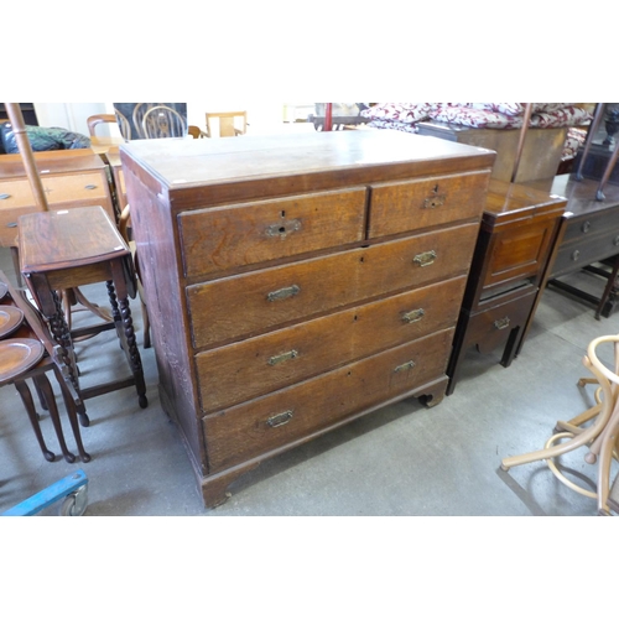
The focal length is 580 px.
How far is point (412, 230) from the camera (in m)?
1.811
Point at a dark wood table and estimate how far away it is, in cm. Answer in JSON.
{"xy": [76, 266], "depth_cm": 184.2}
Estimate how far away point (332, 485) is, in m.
2.019
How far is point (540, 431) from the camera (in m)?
2.292
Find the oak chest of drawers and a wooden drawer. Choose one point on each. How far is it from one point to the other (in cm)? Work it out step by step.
Oak chest of drawers: pixel (298, 280), depth: about 166.1 cm
Wooden drawer: pixel (323, 284), depth: about 171.7 cm
Gap across the image: about 7.3 cm
Depth gap = 171.7 - 166.1 = 5.6 cm
Straight-line distance = sqrt(gap across the image^2 + depth gap^2) = sqrt(7.3^2 + 5.6^2) = 9.2 cm
